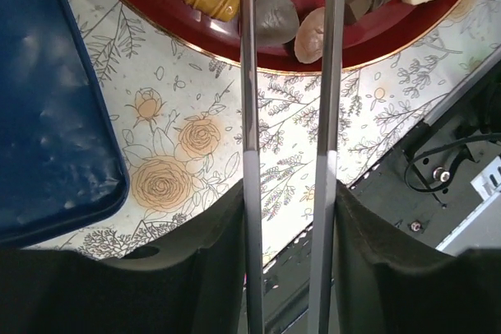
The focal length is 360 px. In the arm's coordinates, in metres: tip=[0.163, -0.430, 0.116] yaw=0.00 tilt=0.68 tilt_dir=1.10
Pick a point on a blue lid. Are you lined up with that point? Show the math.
Blue lid: at (36, 175)
Going straight down, the gripper lands at: (239, 127)
Error right in the image: about -0.124 m
Error up in the image: about -0.020 m
Image right, in the arm's axes = (cos(yaw), sin(yaw)) = (cos(0.00), sin(0.00)) = (1.000, 0.000)
Image up, in the arm's axes = (-sin(yaw), cos(yaw)) = (0.000, 1.000)
Move = error right * image right + error up * image up = -0.124 * (1.000, 0.000) + (-0.020) * (0.000, 1.000) = (-0.124, -0.020) m
Target = tip + move = (0.163, -0.430) + (-0.124, -0.020) = (0.039, -0.450) m
Distance to move = sqrt((-0.124)^2 + (-0.020)^2) = 0.126 m
Lined up (within 0.02 m)? 0.126 >= 0.02, so no
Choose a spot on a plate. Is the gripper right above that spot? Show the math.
Plate: at (390, 29)
Going straight down, the gripper lands at: (239, 127)
Error right in the image: about 0.110 m
Error up in the image: about 0.067 m
Image right, in the arm's axes = (cos(yaw), sin(yaw)) = (cos(0.00), sin(0.00)) = (1.000, 0.000)
Image up, in the arm's axes = (-sin(yaw), cos(yaw)) = (0.000, 1.000)
Move = error right * image right + error up * image up = 0.110 * (1.000, 0.000) + 0.067 * (0.000, 1.000) = (0.110, 0.067) m
Target = tip + move = (0.163, -0.430) + (0.110, 0.067) = (0.273, -0.363) m
Distance to move = sqrt(0.110^2 + 0.067^2) = 0.129 m
Lined up (within 0.02 m)? 0.129 >= 0.02, so no
